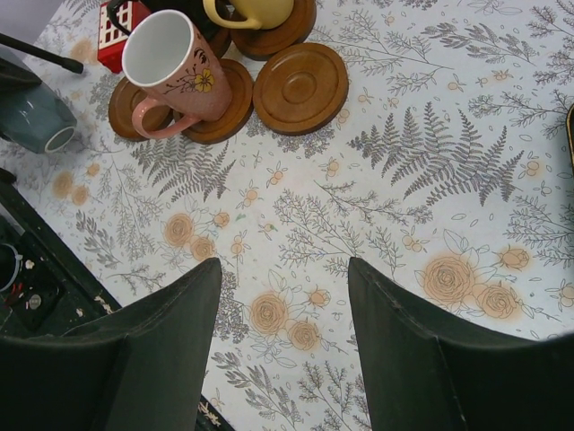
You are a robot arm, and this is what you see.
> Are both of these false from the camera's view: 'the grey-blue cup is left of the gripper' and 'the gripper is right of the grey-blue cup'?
no
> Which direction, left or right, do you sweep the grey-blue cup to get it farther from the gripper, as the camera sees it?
left
